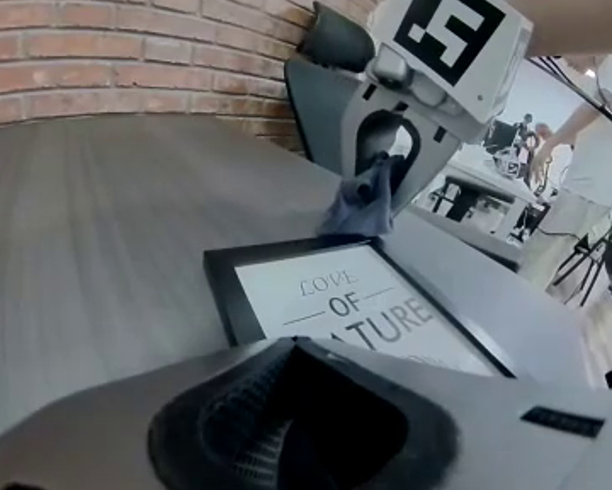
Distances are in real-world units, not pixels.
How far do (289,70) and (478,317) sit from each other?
63.9 cm

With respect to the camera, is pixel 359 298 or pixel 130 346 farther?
pixel 359 298

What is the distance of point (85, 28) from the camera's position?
0.284 metres

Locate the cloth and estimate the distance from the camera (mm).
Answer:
(366, 198), 204 mm

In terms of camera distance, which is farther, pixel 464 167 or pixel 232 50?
pixel 464 167

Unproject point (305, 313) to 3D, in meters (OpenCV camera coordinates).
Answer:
(0.000, 0.041, 0.150)

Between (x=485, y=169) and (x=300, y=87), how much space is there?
0.838 meters

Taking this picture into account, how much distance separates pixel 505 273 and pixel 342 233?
207mm

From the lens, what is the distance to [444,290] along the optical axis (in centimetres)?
21.1

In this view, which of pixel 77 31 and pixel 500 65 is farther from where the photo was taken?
pixel 77 31

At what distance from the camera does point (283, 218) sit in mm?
245

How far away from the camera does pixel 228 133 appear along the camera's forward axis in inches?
18.63

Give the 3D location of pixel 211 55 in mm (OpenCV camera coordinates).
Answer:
(-230, -466, 507)

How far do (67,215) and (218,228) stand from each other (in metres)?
0.131

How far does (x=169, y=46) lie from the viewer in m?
0.426

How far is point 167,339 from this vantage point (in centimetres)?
11.7

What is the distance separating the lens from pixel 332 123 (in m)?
0.678

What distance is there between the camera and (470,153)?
45.47 inches
